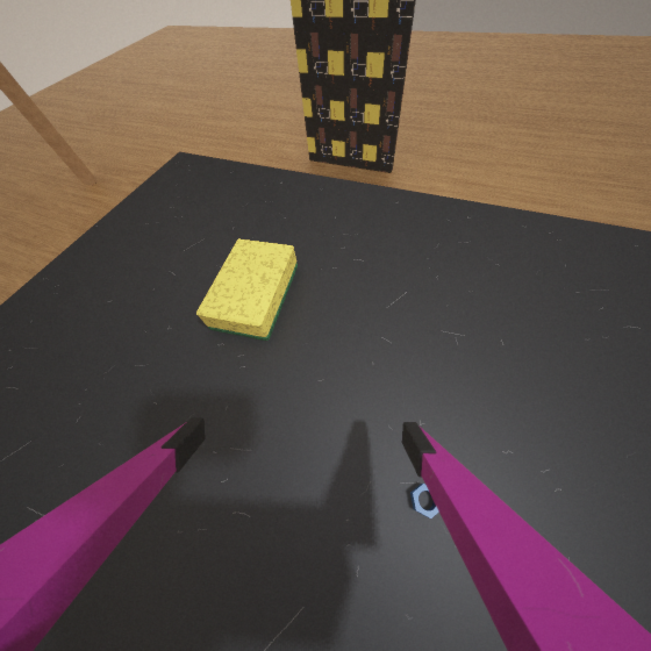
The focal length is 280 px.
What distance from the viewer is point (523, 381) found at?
0.696ft

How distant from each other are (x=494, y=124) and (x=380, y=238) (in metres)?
2.466

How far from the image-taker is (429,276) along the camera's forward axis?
0.271 metres

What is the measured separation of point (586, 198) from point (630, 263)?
6.067 ft

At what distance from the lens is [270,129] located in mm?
2210

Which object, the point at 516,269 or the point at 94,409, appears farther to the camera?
the point at 516,269

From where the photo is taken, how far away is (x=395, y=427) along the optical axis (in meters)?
0.202

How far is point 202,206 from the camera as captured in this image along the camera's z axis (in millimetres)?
355

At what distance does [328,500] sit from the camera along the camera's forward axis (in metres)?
0.182

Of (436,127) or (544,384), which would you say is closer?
(544,384)

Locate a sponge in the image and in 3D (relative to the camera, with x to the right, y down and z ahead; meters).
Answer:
(250, 290), at (-0.066, -0.031, 0.241)

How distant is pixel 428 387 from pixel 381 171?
1.926m

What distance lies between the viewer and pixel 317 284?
27.6 cm

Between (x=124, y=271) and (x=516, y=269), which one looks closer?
(x=516, y=269)

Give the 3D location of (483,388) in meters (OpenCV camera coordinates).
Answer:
(0.121, 0.049, 0.212)

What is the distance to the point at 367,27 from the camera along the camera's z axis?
4.175ft

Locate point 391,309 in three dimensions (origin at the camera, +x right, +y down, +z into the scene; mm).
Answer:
(61, -14, 254)

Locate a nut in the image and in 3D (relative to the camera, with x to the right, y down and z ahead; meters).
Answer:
(416, 505), at (0.057, 0.111, 0.170)

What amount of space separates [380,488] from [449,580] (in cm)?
5.7
